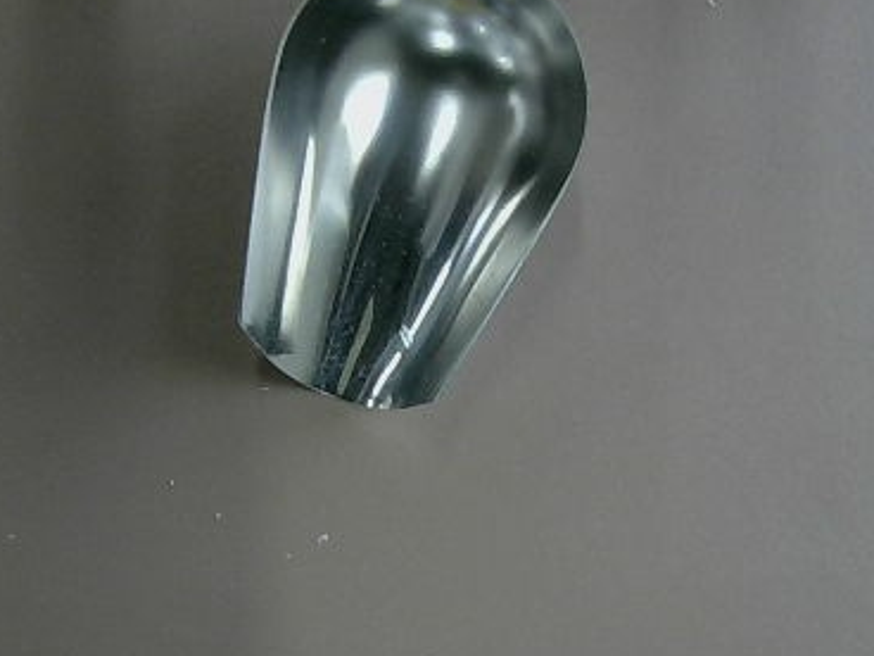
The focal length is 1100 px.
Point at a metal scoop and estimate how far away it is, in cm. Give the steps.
Location: (414, 167)
Edges: (271, 81), (586, 126)
Size in pixels = √((586 - 271)² + (126 - 81)²) = 318 px
Physical size ≈ 9.6 cm
Distance = focal length × physical size / size in pixels = 1100 × 9.6 / 318 = 33.2 cm
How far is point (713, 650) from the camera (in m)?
0.379
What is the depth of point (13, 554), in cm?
36.0
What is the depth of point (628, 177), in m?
0.380
